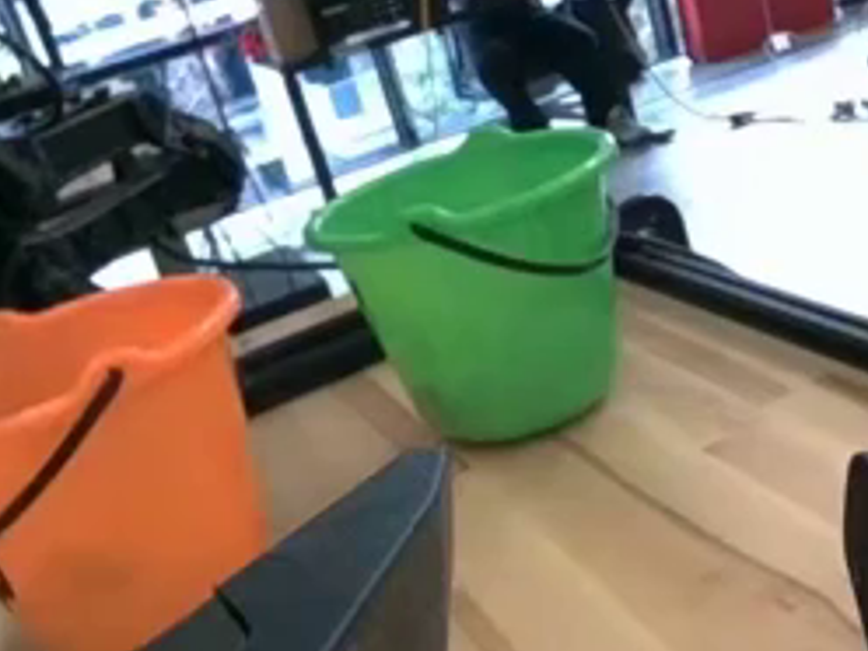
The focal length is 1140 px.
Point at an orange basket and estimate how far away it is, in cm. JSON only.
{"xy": [64, 435], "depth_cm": 43.0}
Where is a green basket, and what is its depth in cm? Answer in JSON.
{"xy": [467, 243], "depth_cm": 52.3}
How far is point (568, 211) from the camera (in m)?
0.544
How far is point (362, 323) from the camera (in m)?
0.815
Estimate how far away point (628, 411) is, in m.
0.601
